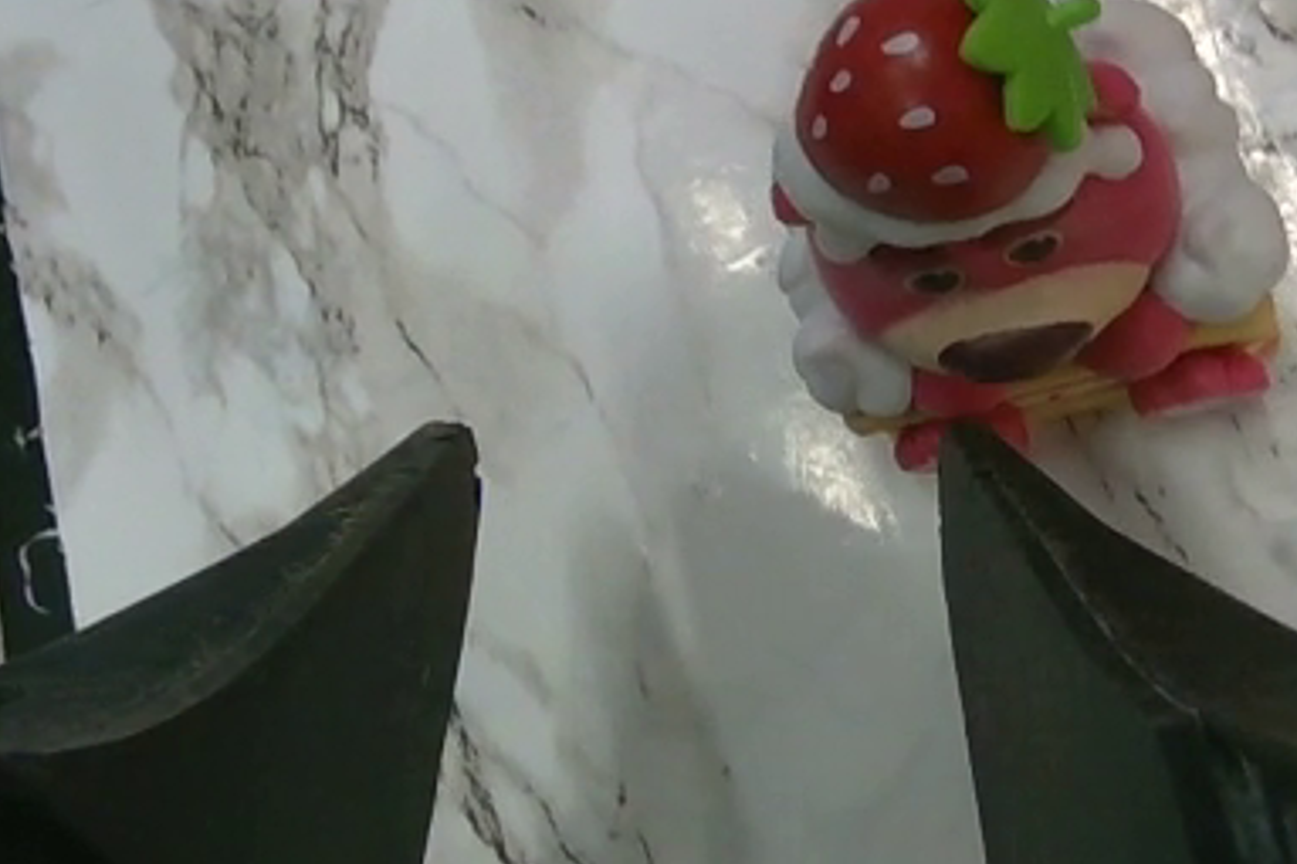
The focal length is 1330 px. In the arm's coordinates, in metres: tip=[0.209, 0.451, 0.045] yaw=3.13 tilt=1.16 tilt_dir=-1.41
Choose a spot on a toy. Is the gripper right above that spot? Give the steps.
Toy: at (1031, 232)
Going straight down, the gripper lands at: (793, 482)
Error right in the image ≈ 0.043 m
Error up in the image ≈ 0.013 m
Image right, in the arm's axes = (cos(yaw), sin(yaw)) = (cos(3.13), sin(3.13)) = (-1.000, 0.012)
Image up, in the arm's axes = (-sin(yaw), cos(yaw)) = (-0.012, -1.000)
Move = error right * image right + error up * image up = 0.043 * (-1.000, 0.012) + 0.013 * (-0.012, -1.000) = (-0.043, -0.012) m
New position = tip + move = (0.209, 0.451) + (-0.043, -0.012) = (0.166, 0.439) m
Distance to move = sqrt((-0.043)^2 + (-0.012)^2) = 0.045 m
Lined up (within 0.02 m)? 0.045 >= 0.02, so no
